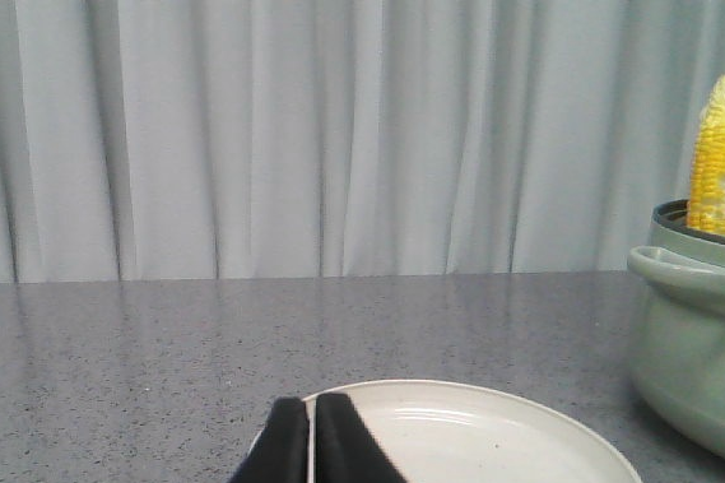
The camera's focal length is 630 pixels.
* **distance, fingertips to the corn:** 372 millimeters.
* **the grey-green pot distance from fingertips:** 323 millimeters.
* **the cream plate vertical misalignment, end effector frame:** 160 millimeters down.
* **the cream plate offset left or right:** 119 millimeters to the right.
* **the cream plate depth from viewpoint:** 354 millimeters.
